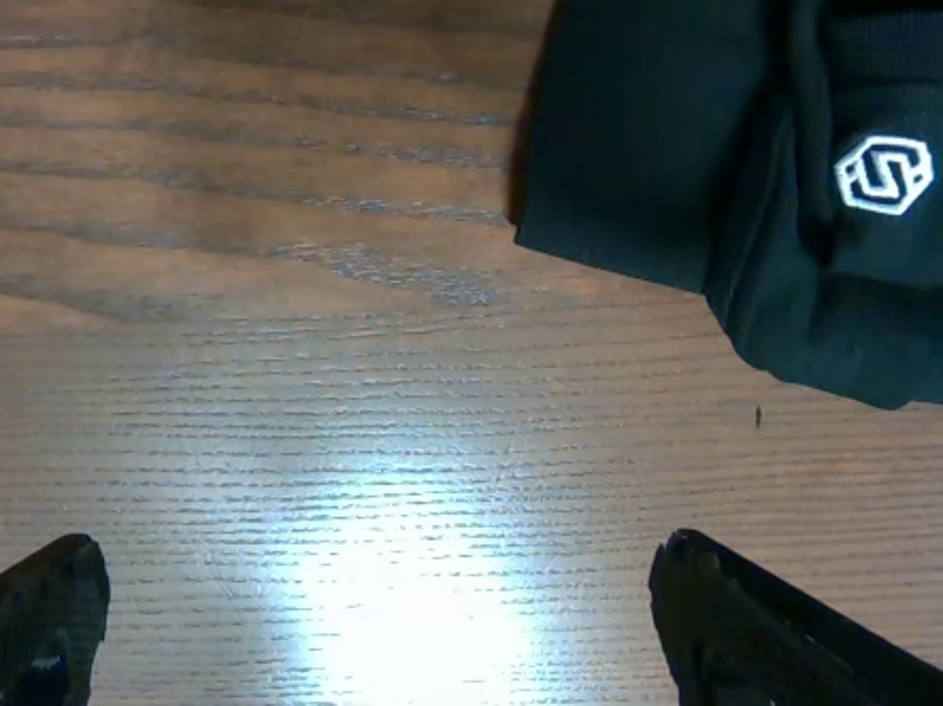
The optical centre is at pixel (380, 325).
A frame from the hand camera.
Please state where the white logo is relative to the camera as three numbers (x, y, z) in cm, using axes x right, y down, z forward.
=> [10.9, -3.3, 14.9]
